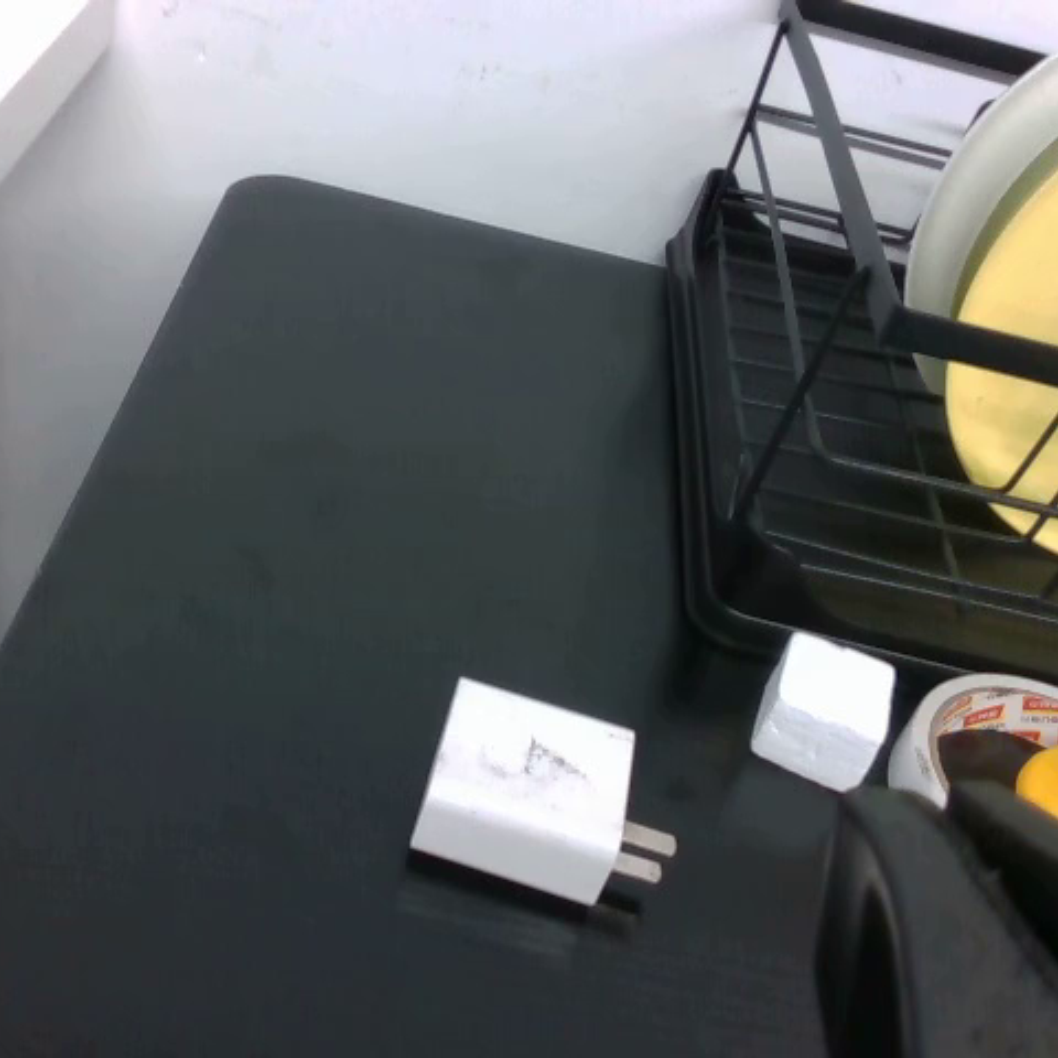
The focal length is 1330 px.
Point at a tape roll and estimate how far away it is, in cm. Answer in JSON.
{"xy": [1043, 715], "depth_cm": 43.9}
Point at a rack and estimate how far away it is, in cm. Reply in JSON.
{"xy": [836, 519], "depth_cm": 50.3}
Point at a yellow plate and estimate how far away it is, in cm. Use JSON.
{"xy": [1052, 276], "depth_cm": 48.5}
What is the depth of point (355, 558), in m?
0.456
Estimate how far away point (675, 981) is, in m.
0.349
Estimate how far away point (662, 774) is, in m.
0.405
